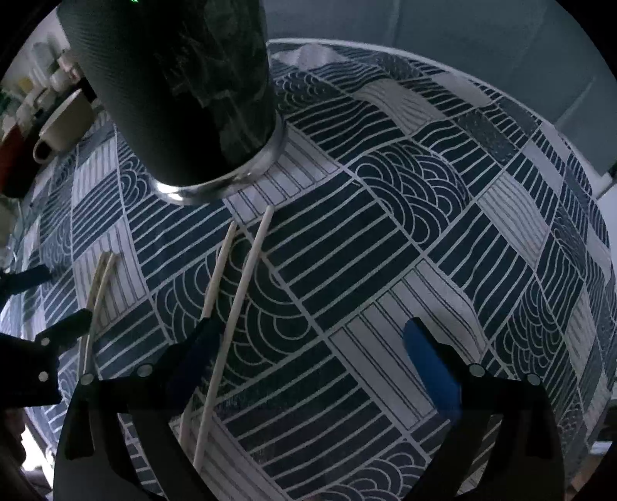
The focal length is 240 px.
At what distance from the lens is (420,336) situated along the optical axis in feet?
0.302

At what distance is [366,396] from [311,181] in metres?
0.130

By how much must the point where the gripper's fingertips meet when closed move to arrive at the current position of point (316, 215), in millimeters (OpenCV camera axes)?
(4, -60, 9)

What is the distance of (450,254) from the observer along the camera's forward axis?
0.128 m

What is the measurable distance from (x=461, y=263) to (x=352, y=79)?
0.692ft

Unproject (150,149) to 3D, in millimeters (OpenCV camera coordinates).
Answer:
(-89, -61, 103)

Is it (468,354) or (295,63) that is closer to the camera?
(468,354)

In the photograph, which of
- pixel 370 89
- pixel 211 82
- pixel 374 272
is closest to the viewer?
pixel 211 82

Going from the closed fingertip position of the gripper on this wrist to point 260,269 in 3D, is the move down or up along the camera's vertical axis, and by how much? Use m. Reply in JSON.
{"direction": "up", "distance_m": 0.029}

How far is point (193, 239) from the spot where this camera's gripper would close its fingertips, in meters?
0.086

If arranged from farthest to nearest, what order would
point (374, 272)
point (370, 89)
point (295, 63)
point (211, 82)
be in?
point (295, 63)
point (370, 89)
point (374, 272)
point (211, 82)

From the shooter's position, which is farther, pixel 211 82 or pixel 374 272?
pixel 374 272

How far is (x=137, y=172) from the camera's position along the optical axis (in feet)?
0.523

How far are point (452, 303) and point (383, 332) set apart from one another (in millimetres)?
46

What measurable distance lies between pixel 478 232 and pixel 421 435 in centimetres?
13.5

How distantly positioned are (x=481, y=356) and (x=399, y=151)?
0.152 m

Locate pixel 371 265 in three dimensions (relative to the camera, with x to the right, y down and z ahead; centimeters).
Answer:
(3.5, 0.5, 12.6)

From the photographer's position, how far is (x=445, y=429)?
9.0cm

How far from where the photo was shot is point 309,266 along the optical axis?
0.127 meters

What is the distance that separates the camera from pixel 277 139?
157 millimetres

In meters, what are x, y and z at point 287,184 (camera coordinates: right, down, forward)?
(-0.013, -0.046, 0.147)

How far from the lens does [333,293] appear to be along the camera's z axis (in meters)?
0.121

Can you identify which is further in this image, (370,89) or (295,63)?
(295,63)

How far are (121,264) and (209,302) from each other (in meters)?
0.082

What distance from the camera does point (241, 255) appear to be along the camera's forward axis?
0.130 metres

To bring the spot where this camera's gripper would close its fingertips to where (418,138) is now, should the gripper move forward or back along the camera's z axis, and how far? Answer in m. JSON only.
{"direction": "forward", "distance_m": 0.034}

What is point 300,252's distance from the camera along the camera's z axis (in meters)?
0.130
